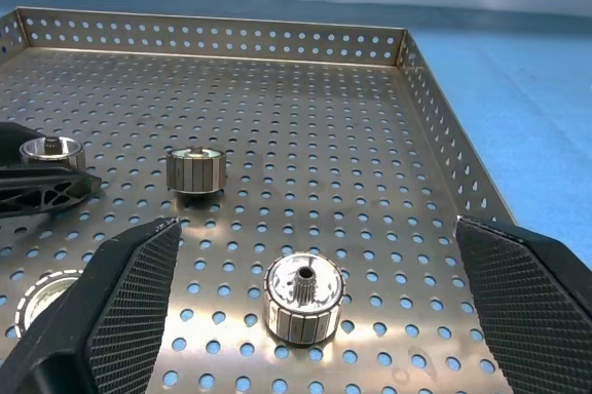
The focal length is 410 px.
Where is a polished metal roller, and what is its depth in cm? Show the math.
Position in the image: (304, 285)
Endpoints: (304, 252), (304, 344)
Size in pixels = 344 − 252 = 92 px
Real size ≈ 4.0 cm
Depth = focal length × real size ÷ size in pixels = 410 × 4.0 ÷ 92 = 17.8 cm
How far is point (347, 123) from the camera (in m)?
0.342
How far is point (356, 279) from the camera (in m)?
0.214
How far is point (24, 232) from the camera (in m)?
0.229
